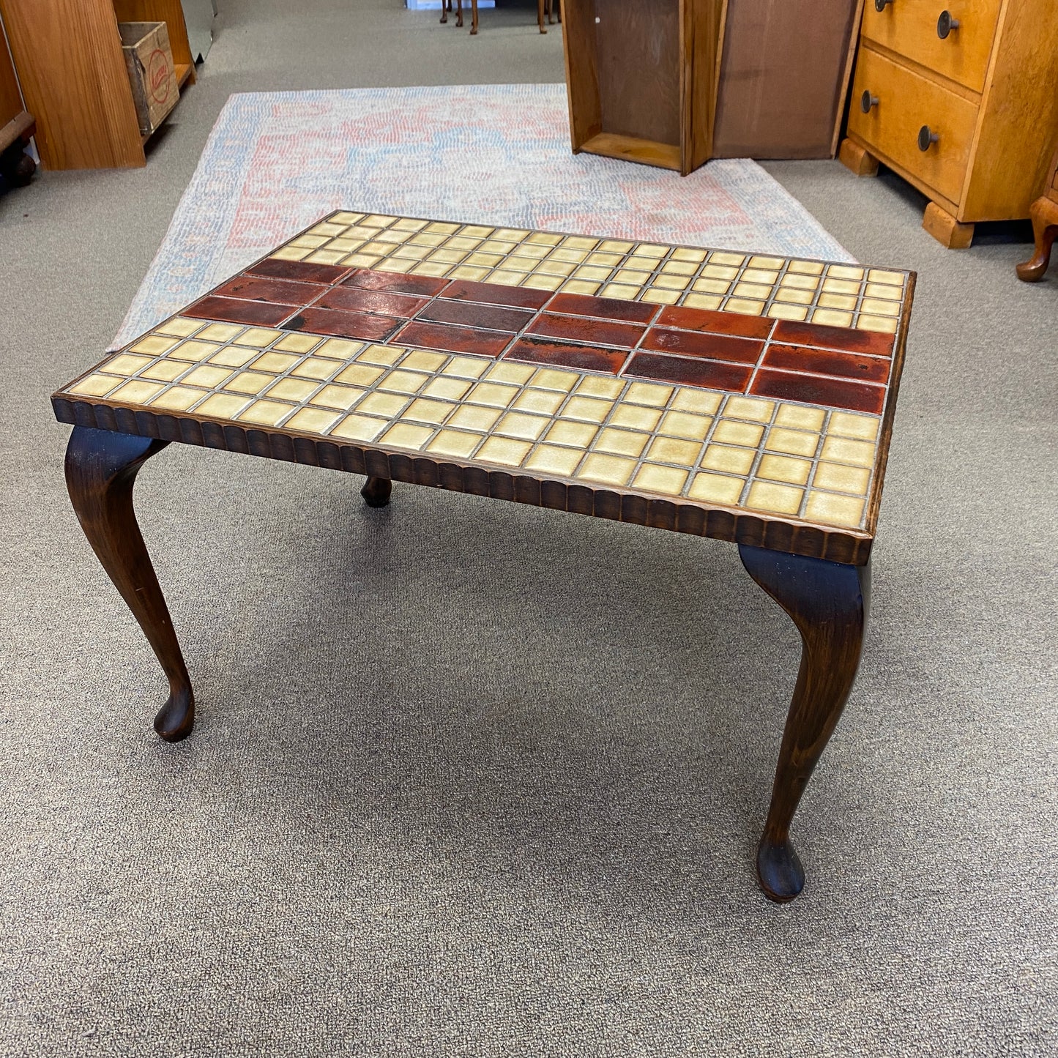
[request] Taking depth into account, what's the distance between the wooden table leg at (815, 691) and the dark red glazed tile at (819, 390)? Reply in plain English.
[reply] Straight-line distance, the wooden table leg at (815, 691) to the dark red glazed tile at (819, 390): 0.25 m.
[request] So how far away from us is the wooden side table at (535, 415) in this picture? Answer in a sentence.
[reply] Seen from the camera, the wooden side table at (535, 415) lies at a depth of 1.23 m.
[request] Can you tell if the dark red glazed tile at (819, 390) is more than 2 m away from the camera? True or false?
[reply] false
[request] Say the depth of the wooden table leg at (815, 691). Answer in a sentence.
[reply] Along the camera's viewing axis, the wooden table leg at (815, 691) is 1.18 m out.
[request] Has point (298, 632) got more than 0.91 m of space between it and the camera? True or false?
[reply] true
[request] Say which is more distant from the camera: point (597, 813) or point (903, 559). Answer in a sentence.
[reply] Ranking point (597, 813) and point (903, 559) by depth, the farther comes out as point (903, 559).
